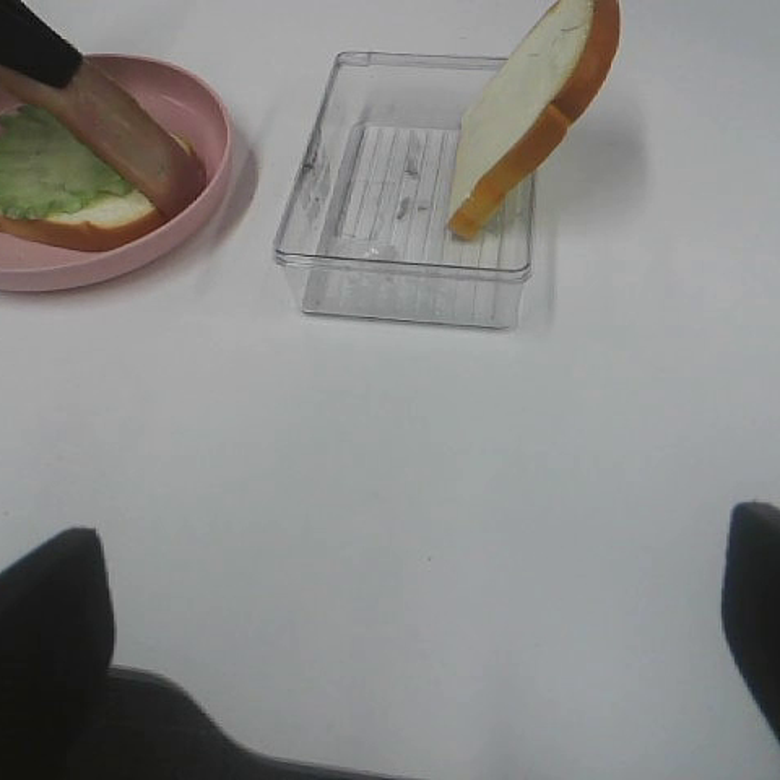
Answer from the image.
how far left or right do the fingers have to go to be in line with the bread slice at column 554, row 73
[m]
Right: 0.083 m.
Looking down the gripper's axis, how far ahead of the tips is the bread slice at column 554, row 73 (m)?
Approximately 0.335 m.
